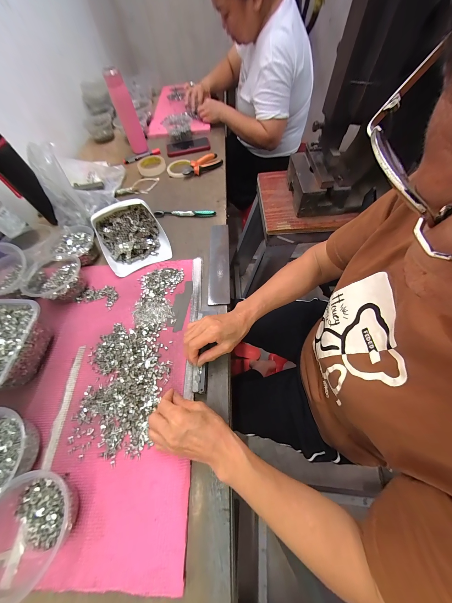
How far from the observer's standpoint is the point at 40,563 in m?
0.250

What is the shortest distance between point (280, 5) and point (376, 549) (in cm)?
134.8

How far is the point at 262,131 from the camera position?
0.827 meters

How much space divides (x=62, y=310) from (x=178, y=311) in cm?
26.6

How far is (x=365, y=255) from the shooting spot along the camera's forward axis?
0.288 meters

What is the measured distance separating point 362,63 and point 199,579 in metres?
0.850

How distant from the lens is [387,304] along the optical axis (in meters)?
0.250

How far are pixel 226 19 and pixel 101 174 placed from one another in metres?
0.693

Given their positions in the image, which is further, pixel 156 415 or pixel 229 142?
pixel 229 142

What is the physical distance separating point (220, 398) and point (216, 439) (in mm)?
86

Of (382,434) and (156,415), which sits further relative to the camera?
(156,415)

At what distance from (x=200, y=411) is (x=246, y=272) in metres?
1.094

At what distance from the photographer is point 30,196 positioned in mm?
534

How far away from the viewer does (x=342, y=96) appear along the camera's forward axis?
423mm

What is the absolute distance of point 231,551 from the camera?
26.7 centimetres

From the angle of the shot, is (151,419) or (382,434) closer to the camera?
(382,434)

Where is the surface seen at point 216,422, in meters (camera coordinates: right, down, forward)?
(-0.013, 0.171, 0.282)

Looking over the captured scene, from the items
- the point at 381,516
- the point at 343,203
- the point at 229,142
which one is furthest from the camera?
the point at 229,142

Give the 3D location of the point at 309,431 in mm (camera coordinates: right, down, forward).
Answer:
(200, 310, 477)

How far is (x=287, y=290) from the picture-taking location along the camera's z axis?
1.297 feet

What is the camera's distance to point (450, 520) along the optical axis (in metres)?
0.159

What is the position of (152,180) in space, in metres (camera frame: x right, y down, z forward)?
(-0.257, -0.424, 0.701)

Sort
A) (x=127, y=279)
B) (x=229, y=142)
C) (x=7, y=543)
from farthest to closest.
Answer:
1. (x=229, y=142)
2. (x=127, y=279)
3. (x=7, y=543)
